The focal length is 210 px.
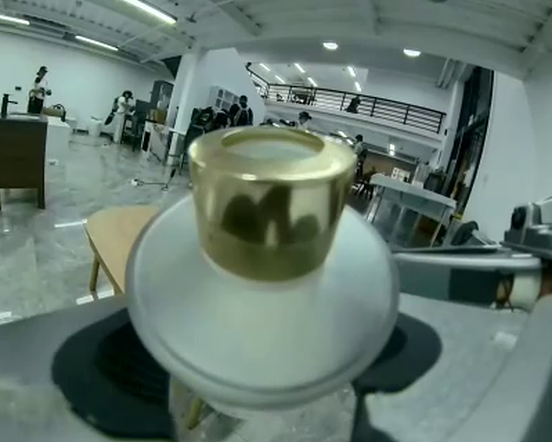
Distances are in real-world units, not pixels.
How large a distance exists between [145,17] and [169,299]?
467.5cm

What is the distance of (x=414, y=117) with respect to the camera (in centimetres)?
567.4

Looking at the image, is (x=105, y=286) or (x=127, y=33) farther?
(x=127, y=33)

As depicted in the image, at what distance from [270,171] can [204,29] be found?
4542 millimetres

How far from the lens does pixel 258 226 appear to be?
0.216 feet

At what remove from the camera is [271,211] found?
0.064 m

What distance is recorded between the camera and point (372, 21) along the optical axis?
1567mm

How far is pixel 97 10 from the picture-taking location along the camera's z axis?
181.2 cm

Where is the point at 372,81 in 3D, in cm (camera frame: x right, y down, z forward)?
(355.1, -466.4, 602.0)

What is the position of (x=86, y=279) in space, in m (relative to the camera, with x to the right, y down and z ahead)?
(-1.037, 0.383, 0.906)

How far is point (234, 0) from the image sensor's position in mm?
1796

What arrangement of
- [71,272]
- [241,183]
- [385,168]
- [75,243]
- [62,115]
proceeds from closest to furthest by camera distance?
[241,183], [71,272], [75,243], [62,115], [385,168]

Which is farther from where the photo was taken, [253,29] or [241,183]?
[253,29]

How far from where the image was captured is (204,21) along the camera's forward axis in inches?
94.95

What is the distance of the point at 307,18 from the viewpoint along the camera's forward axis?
1.985 metres

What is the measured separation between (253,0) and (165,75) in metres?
4.553

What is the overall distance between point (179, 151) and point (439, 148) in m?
7.261

